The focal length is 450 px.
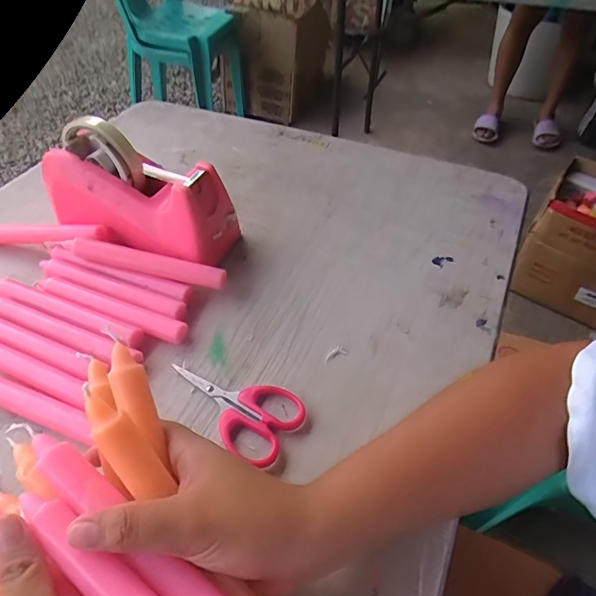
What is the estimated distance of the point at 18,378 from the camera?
0.350 m

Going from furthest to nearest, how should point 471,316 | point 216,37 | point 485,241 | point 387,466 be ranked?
point 216,37
point 485,241
point 471,316
point 387,466

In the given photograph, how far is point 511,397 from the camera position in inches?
11.53

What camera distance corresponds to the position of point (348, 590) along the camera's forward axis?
266 mm

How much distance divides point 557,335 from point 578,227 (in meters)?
0.349

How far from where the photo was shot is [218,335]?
39.3 cm

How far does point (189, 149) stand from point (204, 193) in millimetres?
227

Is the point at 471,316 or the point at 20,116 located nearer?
the point at 471,316

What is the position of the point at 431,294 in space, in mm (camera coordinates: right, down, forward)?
(125, -3, 424)

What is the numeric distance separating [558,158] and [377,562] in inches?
100.30

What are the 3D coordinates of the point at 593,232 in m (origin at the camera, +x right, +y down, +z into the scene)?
(0.771, -0.171, 1.180)

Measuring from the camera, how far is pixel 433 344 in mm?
383

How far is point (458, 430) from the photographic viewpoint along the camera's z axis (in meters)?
0.279

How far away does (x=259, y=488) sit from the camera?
231 millimetres

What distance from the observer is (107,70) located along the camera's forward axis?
232.3 centimetres

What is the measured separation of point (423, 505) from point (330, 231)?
29.1 centimetres

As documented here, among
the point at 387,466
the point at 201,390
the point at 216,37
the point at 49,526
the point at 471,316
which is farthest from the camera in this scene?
the point at 216,37

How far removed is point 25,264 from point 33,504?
1.001ft

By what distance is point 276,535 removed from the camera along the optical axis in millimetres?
219

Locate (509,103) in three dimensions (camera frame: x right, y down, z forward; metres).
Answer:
(1.086, -0.999, 2.323)

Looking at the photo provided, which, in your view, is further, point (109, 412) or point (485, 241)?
point (485, 241)

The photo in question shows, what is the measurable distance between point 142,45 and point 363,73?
1.103m

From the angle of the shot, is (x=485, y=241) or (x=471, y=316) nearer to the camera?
(x=471, y=316)
